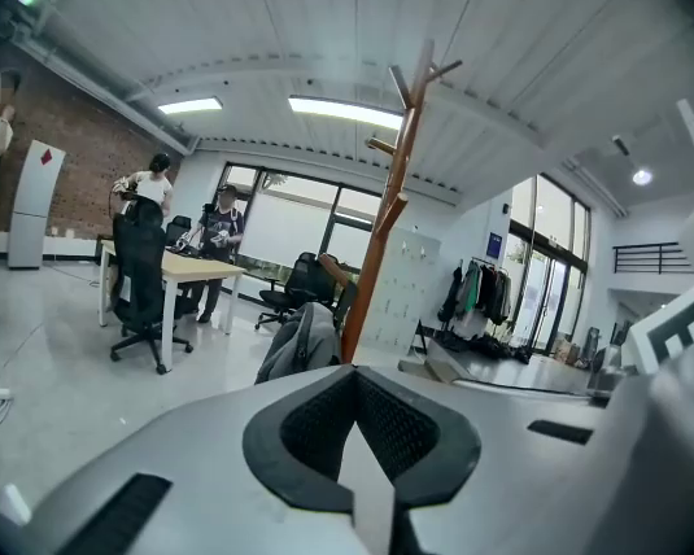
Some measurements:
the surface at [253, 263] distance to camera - 3.4 m.
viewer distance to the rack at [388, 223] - 0.3 m.
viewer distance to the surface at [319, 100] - 1.4 m.
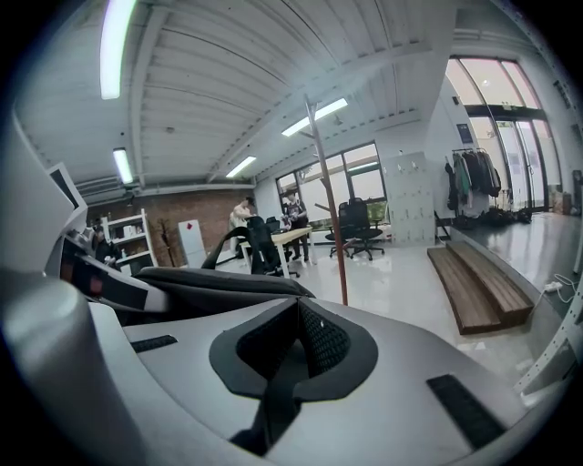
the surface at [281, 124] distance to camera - 2.2 m.
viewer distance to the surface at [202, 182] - 3.6 m.
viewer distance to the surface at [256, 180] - 4.8 m.
